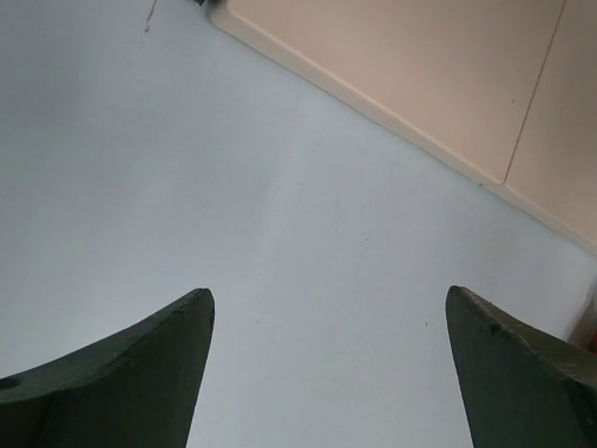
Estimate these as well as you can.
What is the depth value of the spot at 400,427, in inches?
14.1 in
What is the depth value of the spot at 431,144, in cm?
30.4 cm
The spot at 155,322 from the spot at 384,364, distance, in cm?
26.1 cm
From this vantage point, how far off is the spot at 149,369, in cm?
10.0 cm
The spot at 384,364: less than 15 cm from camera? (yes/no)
no
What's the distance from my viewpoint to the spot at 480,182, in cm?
34.1 cm
